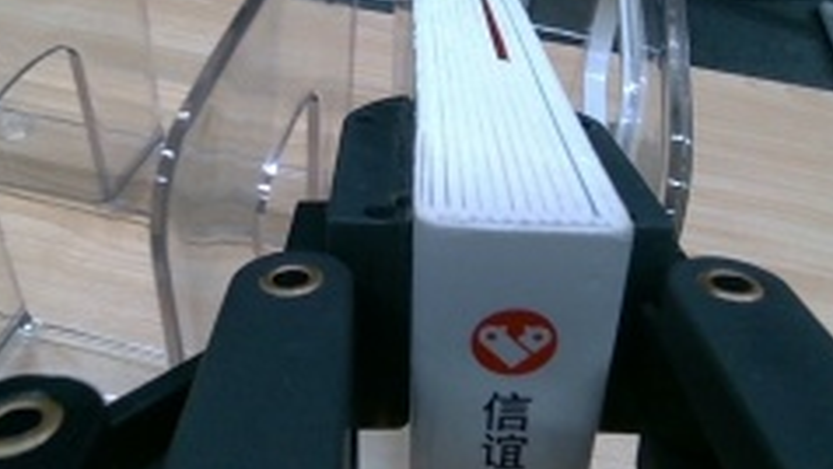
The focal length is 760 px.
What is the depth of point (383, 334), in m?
0.081
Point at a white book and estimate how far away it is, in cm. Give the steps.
Pixel: (523, 229)
Edges: (416, 218), (626, 215)
Span in the image = √((626 − 416)² + (218 − 215)²) = 210 px
Actual span ≈ 1.9 cm
Depth = focal length × actual span ÷ span in the image = 760 × 1.9 ÷ 210 = 6.9 cm
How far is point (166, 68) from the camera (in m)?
0.355
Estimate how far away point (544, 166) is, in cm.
7.7
